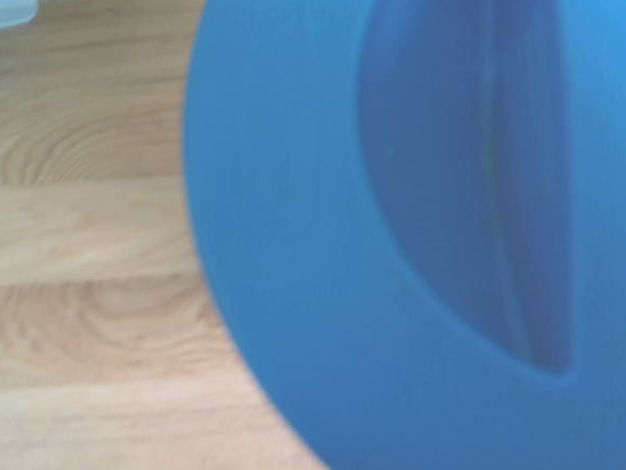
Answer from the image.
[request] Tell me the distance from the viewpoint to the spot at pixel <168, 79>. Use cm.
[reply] 34.7 cm
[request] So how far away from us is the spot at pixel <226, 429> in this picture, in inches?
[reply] 12.7 in
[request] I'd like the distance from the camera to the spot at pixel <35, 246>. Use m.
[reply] 0.332 m
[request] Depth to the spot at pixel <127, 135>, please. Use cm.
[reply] 34.2 cm
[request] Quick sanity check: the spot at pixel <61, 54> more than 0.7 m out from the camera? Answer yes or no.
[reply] no
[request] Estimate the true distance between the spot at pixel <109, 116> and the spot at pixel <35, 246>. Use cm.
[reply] 7.8 cm
